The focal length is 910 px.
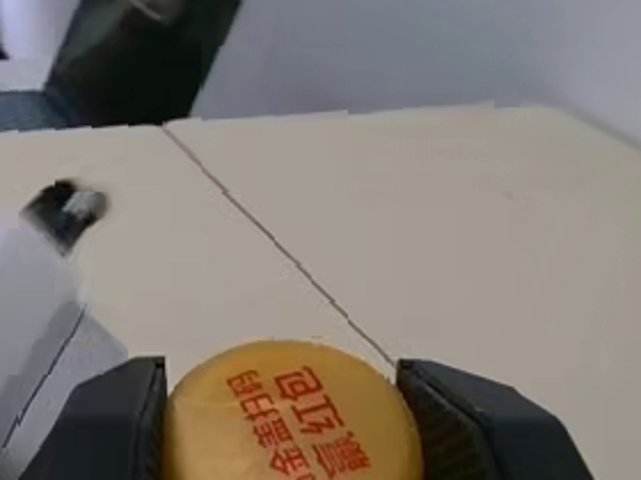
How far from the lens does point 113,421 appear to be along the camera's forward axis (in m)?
0.08

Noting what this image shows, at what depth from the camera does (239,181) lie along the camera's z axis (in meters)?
0.63

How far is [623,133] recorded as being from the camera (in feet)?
2.77

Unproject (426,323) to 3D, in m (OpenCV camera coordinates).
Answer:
(0.056, 0.047, 0.499)

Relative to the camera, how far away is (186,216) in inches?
22.23

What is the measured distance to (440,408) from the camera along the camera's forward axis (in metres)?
0.09

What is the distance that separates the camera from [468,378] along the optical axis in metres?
0.09

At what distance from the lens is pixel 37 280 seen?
125mm

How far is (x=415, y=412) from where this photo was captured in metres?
0.10

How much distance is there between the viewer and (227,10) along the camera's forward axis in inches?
34.77
